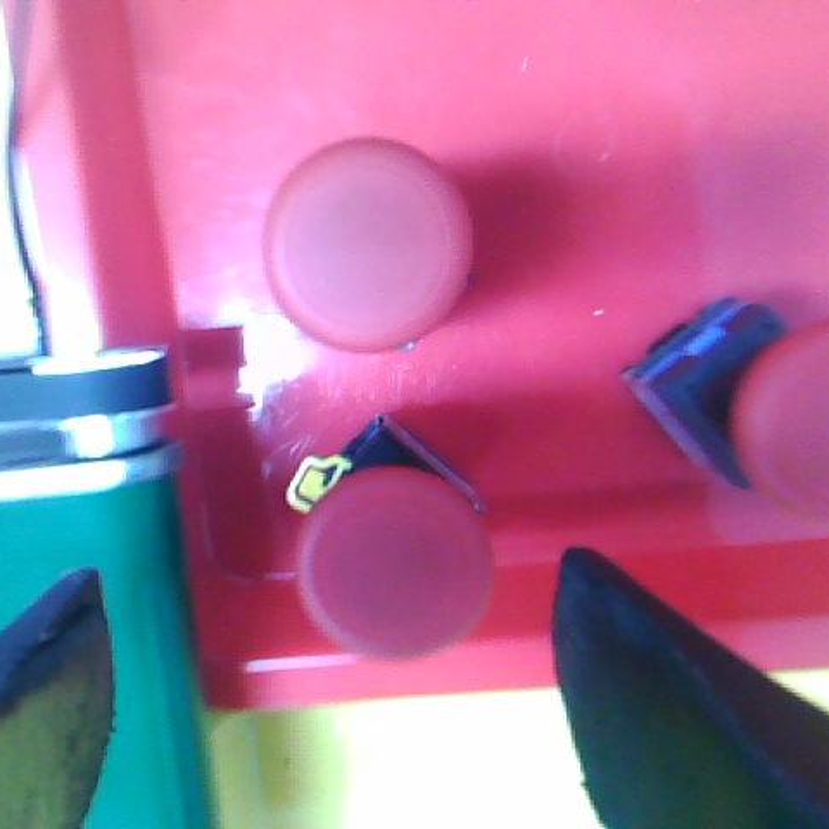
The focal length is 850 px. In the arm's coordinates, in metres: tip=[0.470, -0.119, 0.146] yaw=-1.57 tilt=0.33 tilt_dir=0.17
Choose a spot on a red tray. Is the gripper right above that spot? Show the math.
Red tray: pixel (657, 159)
Going straight down, the gripper lands at: (356, 555)
Gap right in the image ≈ 0.076 m
Gap up in the image ≈ 0.086 m
Image right, in the arm's axes = (cos(yaw), sin(yaw)) = (cos(-1.57), sin(-1.57)) = (0.001, -1.000)
Image up, in the arm's axes = (-sin(yaw), cos(yaw)) = (1.000, 0.001)
Move = gap right × image right + gap up × image up = 0.076 × (0.001, -1.000) + 0.086 × (1.000, 0.001) = (0.086, -0.076) m
Goal = tip + move = (0.470, -0.119) + (0.086, -0.076) = (0.556, -0.195) m
Length of the move = √(0.086² + (-0.076)²) = 0.115 m
Lined up (within 0.02 m)? 0.115 ≥ 0.02, so no
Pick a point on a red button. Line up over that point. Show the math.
Red button: pixel (394, 565)
Going straight down, the gripper lands at: (356, 555)
Gap right in the image ≈ 0.007 m
Gap up in the image ≈ -0.003 m
Image right, in the arm's axes = (cos(yaw), sin(yaw)) = (cos(-1.57), sin(-1.57)) = (0.001, -1.000)
Image up, in the arm's axes = (-sin(yaw), cos(yaw)) = (1.000, 0.001)
Move = gap right × image right + gap up × image up = 0.007 × (0.001, -1.000) + (-0.003) × (1.000, 0.001) = (-0.003, -0.007) m
Goal = tip + move = (0.470, -0.119) + (-0.003, -0.007) = (0.467, -0.126) m
Length of the move = √((-0.003)² + (-0.007)²) = 0.008 m
Lined up to begin with (within 0.02 m)? 0.008 < 0.02, so yes
